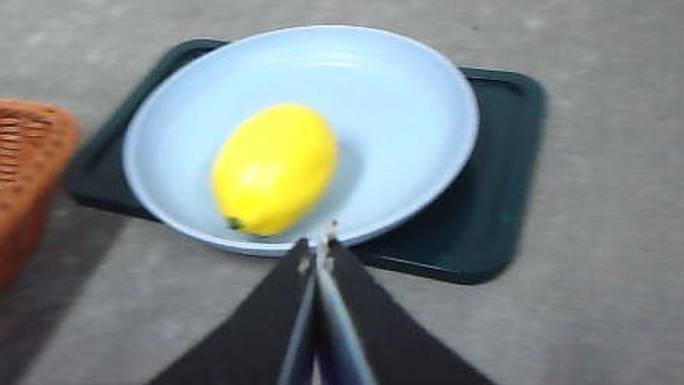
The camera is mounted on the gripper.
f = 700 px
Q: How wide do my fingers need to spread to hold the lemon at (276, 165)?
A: approx. 0.072 m
